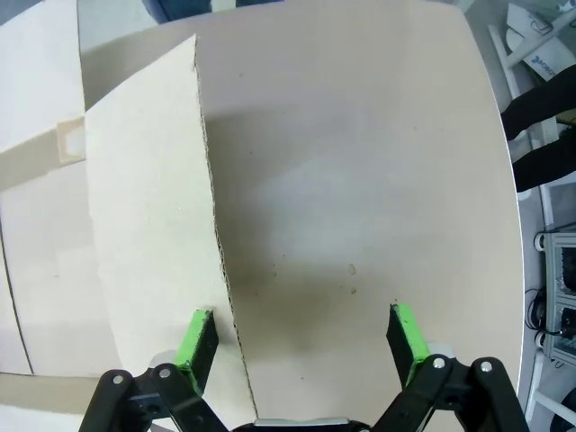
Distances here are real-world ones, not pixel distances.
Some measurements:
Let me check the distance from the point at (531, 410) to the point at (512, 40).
Approximately 172.0 cm.
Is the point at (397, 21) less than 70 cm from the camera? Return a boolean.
True
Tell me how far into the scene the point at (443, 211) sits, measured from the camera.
Approximately 31.8 cm.
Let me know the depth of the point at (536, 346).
Approximately 105.3 cm.
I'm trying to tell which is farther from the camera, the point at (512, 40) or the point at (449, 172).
The point at (512, 40).
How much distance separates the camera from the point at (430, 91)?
Approximately 32.0 cm.
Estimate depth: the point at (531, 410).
Approximately 104.6 cm.
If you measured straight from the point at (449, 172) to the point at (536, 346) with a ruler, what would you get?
Approximately 130.3 cm.
